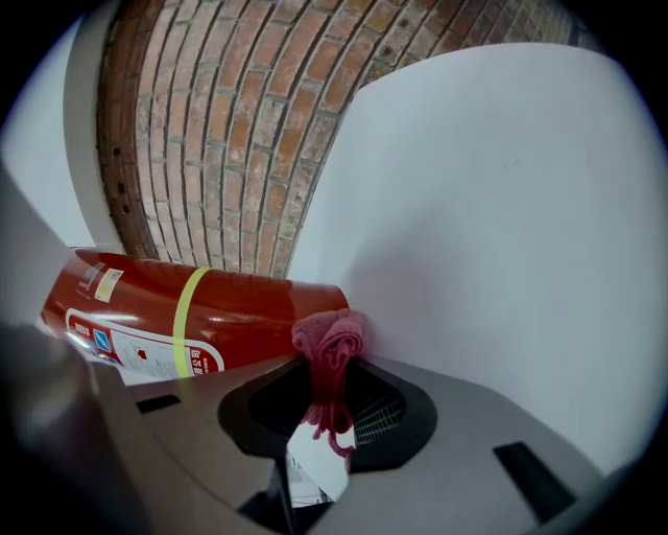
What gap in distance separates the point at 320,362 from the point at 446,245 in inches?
4.11

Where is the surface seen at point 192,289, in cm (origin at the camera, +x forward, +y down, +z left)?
(10.7, 1.1, 11.3)

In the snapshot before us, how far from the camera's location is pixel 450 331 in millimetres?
69

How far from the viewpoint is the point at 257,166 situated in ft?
1.075

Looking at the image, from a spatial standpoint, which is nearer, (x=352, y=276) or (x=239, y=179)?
(x=352, y=276)

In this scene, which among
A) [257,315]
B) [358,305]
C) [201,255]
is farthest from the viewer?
[201,255]

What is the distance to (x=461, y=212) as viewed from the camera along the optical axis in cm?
6.8

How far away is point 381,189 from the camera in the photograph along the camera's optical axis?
13.6 cm

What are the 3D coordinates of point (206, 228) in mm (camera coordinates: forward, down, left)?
(418, -153, 391)

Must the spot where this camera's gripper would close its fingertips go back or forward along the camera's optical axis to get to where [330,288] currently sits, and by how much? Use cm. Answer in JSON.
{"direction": "forward", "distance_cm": 7.0}

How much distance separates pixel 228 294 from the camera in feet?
0.392

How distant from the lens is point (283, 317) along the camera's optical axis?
0.134 metres

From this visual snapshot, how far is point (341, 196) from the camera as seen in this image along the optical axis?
0.222 meters

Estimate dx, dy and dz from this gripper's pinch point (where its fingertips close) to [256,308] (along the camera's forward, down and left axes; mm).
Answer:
(15, -26, 52)

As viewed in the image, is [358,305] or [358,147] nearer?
[358,305]

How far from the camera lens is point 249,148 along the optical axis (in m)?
0.293

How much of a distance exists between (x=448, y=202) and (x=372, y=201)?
0.085 meters

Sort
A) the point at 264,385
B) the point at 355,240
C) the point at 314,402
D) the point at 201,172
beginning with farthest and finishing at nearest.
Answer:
the point at 201,172
the point at 355,240
the point at 314,402
the point at 264,385

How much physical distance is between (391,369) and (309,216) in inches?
15.96

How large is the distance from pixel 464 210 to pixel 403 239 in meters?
0.046

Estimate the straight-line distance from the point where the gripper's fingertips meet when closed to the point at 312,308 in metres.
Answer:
0.044

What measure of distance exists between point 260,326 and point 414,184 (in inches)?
6.32

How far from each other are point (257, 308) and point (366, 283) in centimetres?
9.7

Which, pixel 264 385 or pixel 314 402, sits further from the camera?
pixel 314 402

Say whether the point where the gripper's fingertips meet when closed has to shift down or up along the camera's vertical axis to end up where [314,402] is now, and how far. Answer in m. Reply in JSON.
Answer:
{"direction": "down", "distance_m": 0.038}

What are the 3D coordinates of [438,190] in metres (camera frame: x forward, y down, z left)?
(0.081, -0.054, -0.069)

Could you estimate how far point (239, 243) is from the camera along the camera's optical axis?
0.486 meters
